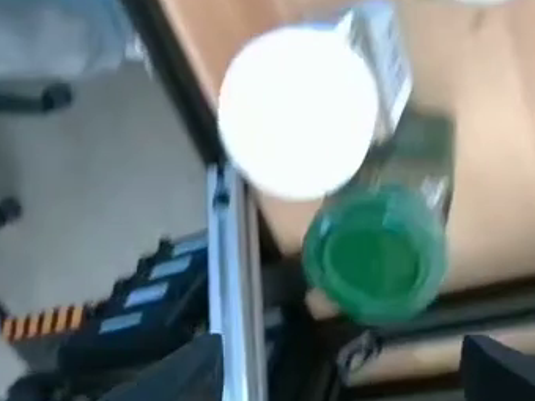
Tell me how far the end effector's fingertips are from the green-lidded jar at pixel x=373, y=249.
Looks like 56 mm.
